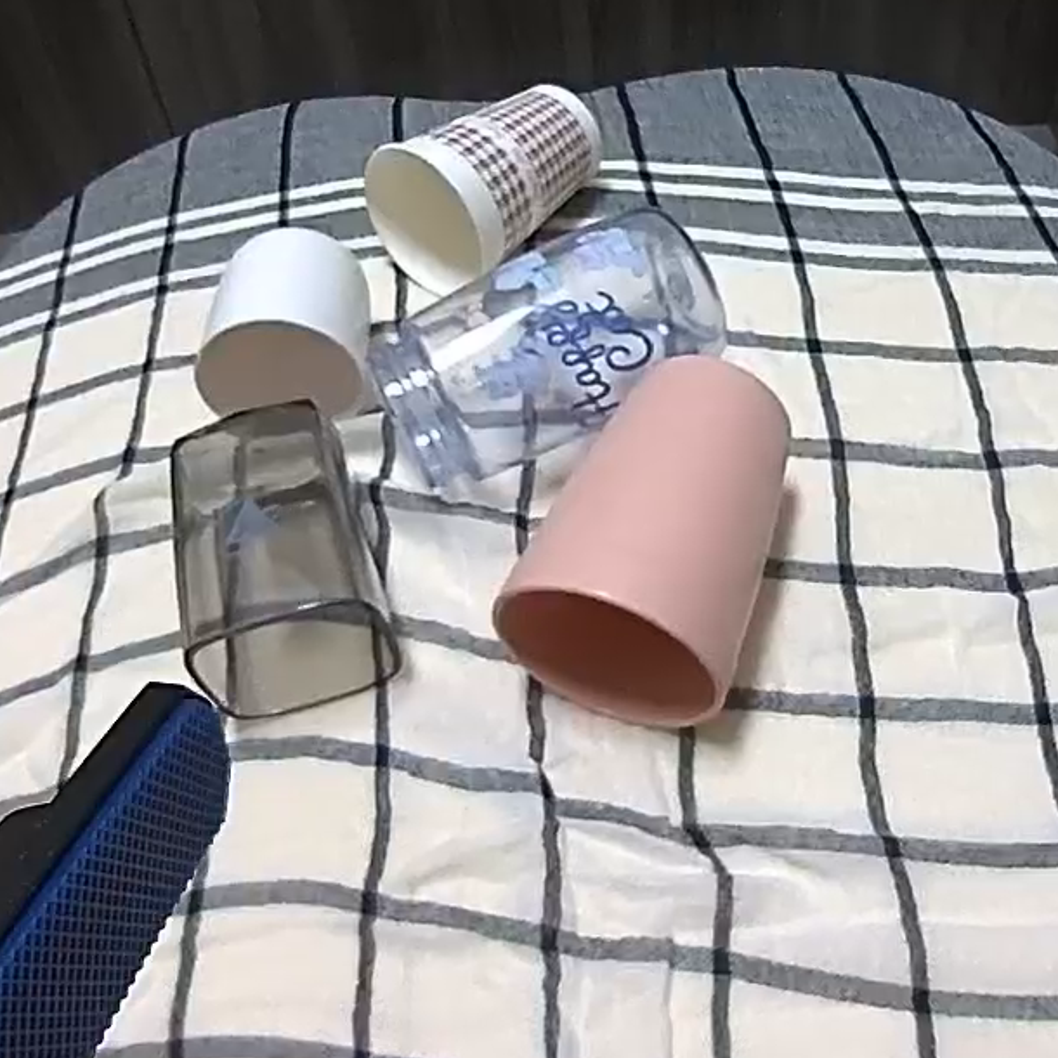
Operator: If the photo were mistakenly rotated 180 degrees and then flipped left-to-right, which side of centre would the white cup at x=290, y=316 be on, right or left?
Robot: left
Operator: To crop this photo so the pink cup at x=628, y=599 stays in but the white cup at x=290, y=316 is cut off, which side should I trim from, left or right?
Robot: left
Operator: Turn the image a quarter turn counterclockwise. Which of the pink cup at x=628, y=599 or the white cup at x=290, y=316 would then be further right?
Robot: the pink cup
